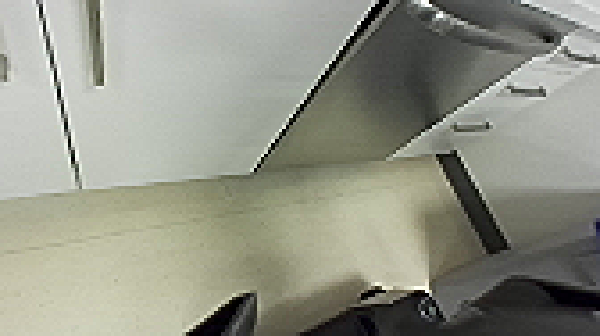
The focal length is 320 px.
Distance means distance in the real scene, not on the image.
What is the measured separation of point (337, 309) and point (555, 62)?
40.61 inches

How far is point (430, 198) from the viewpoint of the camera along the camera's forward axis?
156.5 cm

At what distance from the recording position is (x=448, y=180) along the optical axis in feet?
5.566

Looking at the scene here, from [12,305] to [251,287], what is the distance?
56.7cm

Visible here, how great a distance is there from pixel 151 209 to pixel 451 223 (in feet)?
4.306

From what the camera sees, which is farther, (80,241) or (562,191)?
(562,191)

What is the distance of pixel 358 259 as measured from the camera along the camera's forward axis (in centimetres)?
121.1

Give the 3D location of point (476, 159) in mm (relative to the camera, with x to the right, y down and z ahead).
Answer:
(835, -43, 1529)

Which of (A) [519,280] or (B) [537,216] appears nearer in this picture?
(A) [519,280]

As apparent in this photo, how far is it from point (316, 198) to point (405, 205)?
0.463 m

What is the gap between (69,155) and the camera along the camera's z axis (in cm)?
69.3

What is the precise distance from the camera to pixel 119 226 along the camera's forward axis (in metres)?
0.905

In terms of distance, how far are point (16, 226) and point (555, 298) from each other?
1.094 m

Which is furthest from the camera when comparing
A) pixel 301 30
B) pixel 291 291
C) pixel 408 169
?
pixel 408 169

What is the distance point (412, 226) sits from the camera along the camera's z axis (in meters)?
1.416

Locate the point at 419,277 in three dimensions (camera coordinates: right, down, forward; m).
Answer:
(0.480, 0.437, 1.298)

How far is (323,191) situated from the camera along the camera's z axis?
50.69 inches

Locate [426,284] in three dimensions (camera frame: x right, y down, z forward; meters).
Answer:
(0.507, 0.464, 1.295)

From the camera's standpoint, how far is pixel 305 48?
594 mm

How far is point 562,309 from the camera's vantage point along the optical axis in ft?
1.057

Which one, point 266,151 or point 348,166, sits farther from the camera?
point 348,166

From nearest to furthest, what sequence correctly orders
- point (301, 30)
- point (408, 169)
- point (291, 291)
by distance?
1. point (301, 30)
2. point (291, 291)
3. point (408, 169)

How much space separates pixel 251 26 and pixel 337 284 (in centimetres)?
89.5
